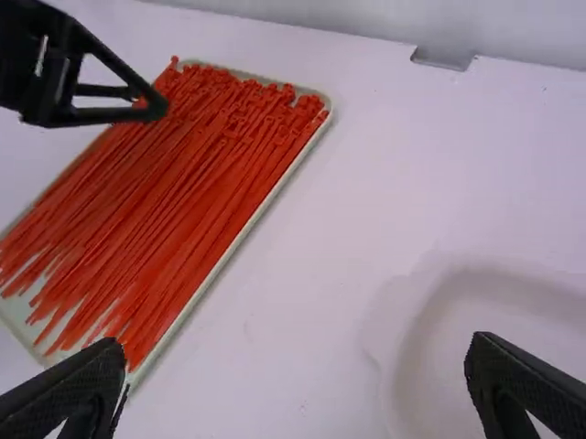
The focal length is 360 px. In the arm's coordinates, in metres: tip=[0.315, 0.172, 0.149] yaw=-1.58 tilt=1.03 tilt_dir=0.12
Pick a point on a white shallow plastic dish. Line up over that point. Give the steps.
White shallow plastic dish: pixel (15, 310)
Going straight down, the gripper lands at: (355, 414)
Gap right in the image ≈ -0.326 m
Gap up in the image ≈ 0.096 m
Image right, in the arm's axes = (cos(yaw), sin(yaw)) = (cos(-1.58), sin(-1.58)) = (-0.009, -1.000)
Image up, in the arm's axes = (-sin(yaw), cos(yaw)) = (1.000, -0.009)
Move = gap right * image right + gap up * image up = -0.326 * (-0.009, -1.000) + 0.096 * (1.000, -0.009) = (0.099, 0.325) m
New position = tip + move = (0.315, 0.172) + (0.099, 0.325) = (0.414, 0.497) m
Length of the move = sqrt(0.099^2 + 0.325^2) = 0.340 m
Lined up before moving (within 0.02 m)? 0.340 >= 0.02, so no
